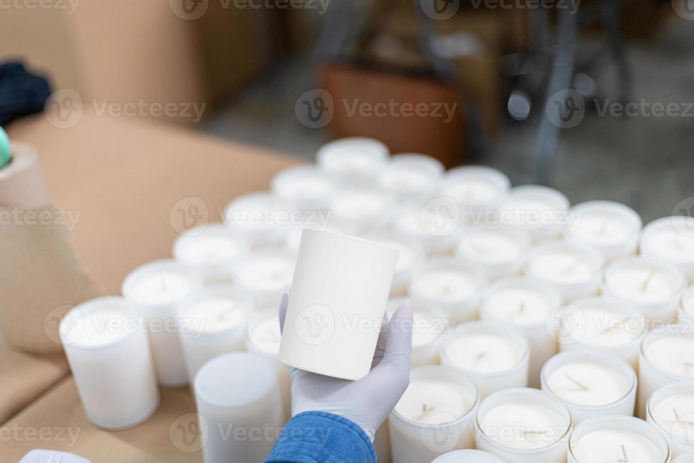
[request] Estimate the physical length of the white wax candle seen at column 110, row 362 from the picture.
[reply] 10.9 cm
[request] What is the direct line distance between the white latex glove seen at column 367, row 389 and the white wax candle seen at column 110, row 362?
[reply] 22.1 cm
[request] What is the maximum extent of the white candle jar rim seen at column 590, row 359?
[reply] 7.5 cm
